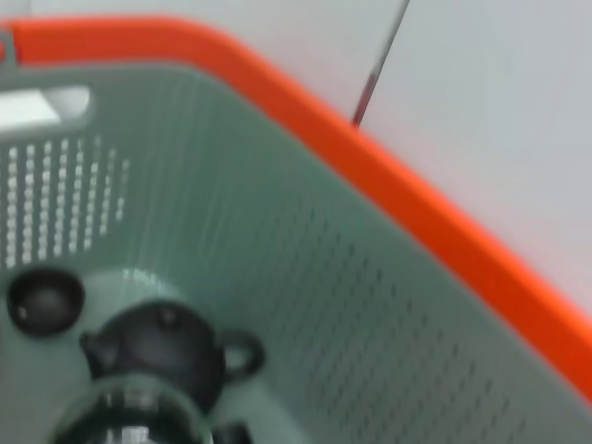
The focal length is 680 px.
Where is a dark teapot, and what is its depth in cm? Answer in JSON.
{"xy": [158, 339], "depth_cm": 39.7}
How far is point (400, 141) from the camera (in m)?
0.37
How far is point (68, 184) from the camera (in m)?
0.42
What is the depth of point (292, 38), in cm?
41.3
